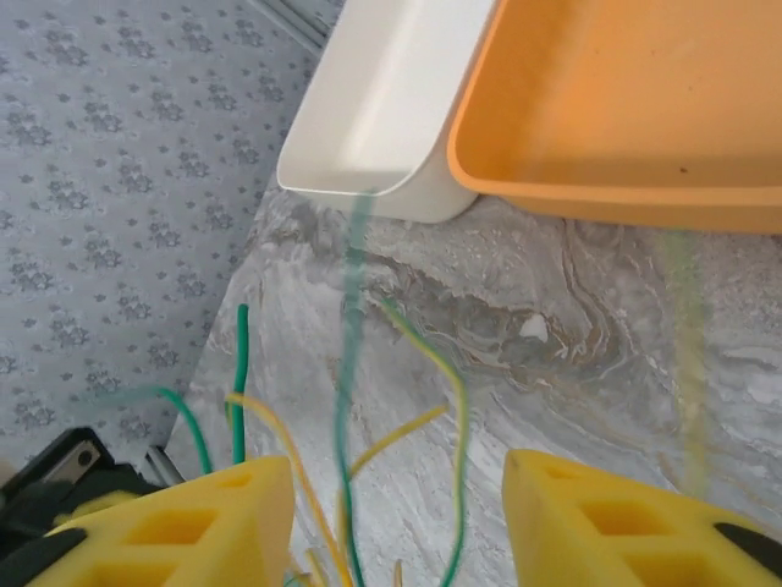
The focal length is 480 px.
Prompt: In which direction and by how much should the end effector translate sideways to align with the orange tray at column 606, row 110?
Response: 148 millimeters to the right

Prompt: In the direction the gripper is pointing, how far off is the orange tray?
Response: 281 millimeters

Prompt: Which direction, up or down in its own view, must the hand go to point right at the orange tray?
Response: Up

